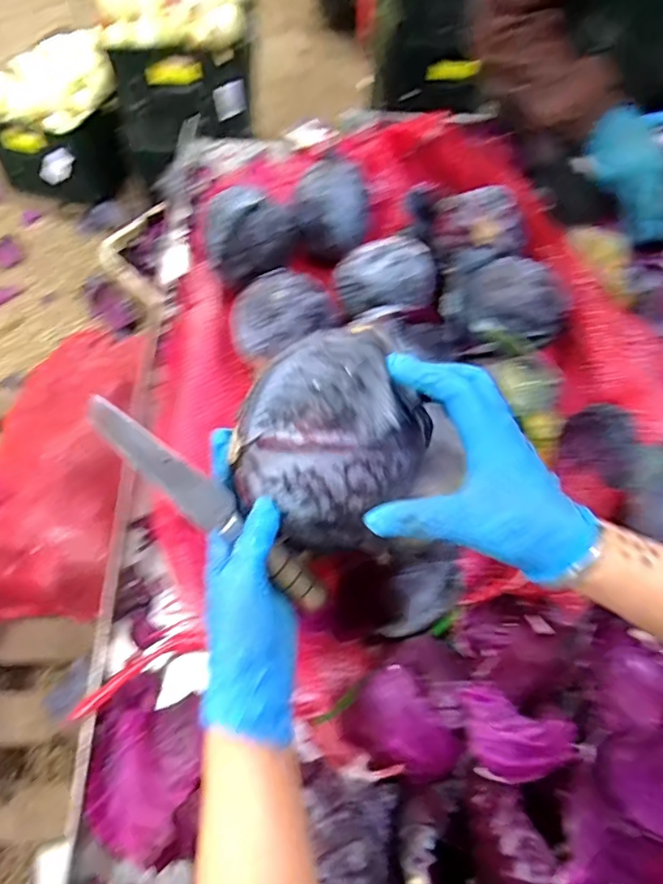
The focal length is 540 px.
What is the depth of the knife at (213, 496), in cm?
35.1
